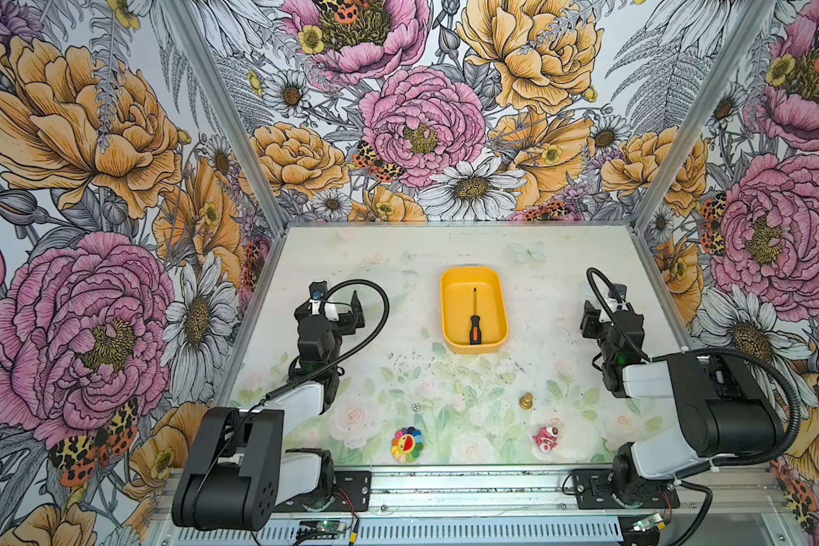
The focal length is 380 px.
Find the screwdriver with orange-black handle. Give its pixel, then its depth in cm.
(475, 338), 94.4 cm
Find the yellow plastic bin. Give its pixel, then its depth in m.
(457, 295), 1.054 m
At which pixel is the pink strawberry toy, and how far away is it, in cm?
(546, 437), 77.8 cm
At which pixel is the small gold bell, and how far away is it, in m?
(526, 402), 0.850 m
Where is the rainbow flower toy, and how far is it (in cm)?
(407, 443), 79.9 cm
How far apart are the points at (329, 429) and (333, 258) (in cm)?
50.2
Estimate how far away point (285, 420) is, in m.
0.483
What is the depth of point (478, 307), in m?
1.032
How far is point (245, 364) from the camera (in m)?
0.938
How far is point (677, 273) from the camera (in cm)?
109.2
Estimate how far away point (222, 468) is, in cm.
43.4
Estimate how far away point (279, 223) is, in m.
1.244
